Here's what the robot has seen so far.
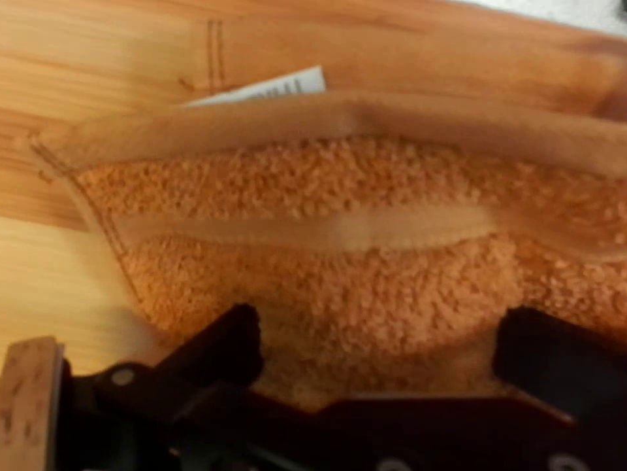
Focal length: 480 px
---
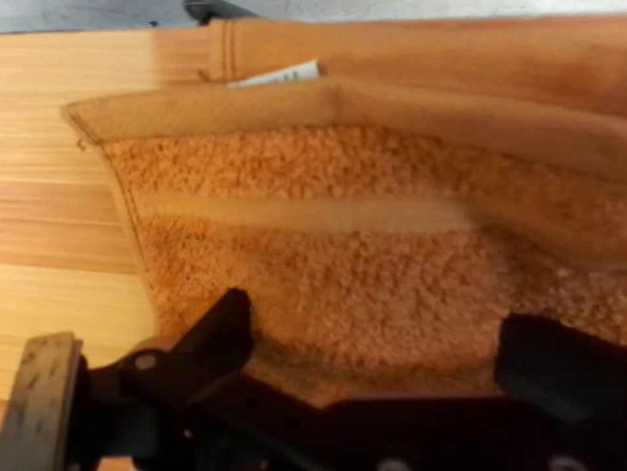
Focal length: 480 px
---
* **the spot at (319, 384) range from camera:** 154 mm
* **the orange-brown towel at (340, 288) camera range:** 144 mm
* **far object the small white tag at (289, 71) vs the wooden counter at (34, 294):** the wooden counter
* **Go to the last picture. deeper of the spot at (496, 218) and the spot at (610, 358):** the spot at (496, 218)
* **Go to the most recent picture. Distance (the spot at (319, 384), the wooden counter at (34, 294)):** 109 mm
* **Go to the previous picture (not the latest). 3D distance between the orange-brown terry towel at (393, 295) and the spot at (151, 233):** 73 mm
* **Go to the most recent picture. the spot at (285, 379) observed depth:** 155 mm
